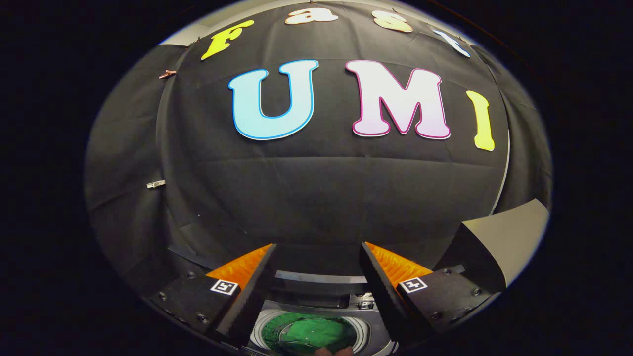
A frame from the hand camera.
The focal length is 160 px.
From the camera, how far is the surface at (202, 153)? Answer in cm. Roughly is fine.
51 cm
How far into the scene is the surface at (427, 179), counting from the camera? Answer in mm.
472 mm
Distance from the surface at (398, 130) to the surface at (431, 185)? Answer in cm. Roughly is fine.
25 cm
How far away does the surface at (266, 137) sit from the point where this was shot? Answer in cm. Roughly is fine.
48 cm
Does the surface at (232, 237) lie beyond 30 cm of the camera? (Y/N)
Y
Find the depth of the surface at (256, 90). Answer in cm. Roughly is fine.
43 cm
